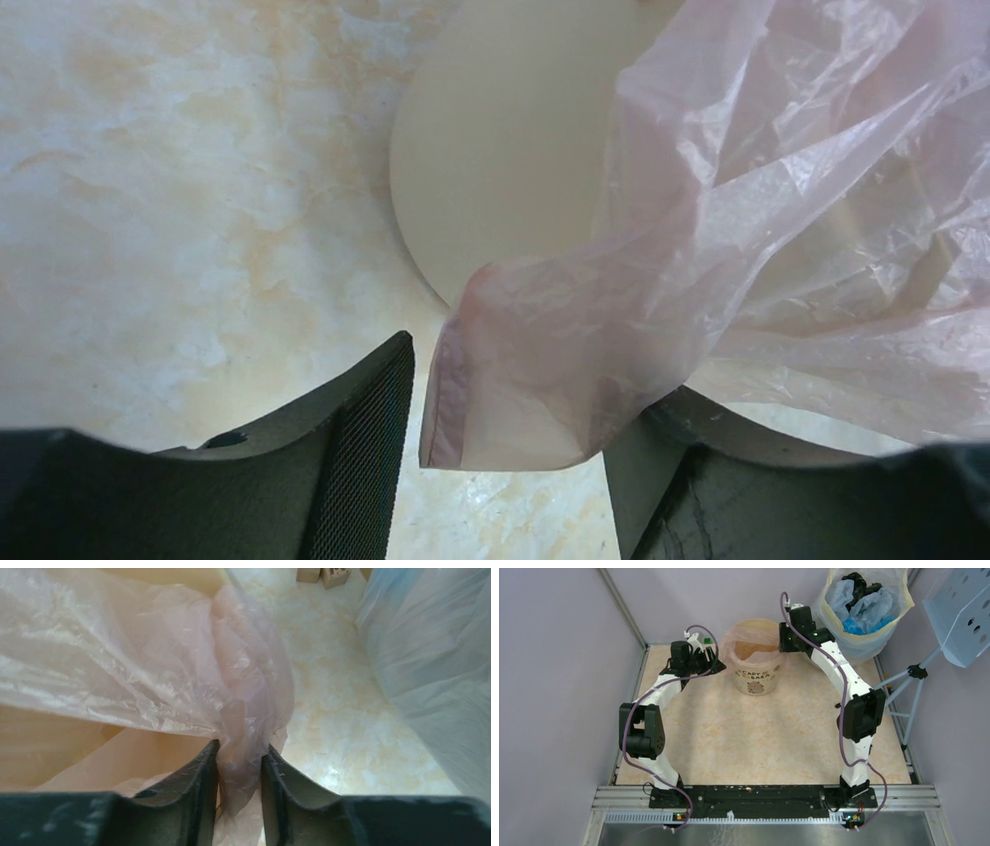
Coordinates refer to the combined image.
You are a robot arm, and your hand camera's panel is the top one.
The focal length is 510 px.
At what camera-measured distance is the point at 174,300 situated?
235 mm

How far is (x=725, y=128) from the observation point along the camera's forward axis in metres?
0.116

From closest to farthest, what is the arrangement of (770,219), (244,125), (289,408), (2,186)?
(289,408) → (770,219) → (2,186) → (244,125)

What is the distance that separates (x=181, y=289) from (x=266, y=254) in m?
0.041

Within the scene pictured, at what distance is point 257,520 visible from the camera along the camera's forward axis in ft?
0.188

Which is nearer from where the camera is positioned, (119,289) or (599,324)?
(599,324)

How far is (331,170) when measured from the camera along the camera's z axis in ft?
0.923

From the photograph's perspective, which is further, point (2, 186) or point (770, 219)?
point (2, 186)

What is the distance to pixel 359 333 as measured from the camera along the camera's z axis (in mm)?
279

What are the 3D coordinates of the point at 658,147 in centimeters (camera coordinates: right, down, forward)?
(3.6, -3.1, 11.7)

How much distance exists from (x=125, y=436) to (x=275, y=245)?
0.108m

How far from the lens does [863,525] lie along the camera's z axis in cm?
4.2

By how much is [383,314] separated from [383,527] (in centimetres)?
18.4

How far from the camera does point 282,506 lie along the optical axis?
63 millimetres

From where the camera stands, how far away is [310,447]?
72 millimetres

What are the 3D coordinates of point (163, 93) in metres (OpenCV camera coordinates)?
(-0.165, -0.090, 0.242)

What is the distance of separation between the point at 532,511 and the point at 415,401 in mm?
111
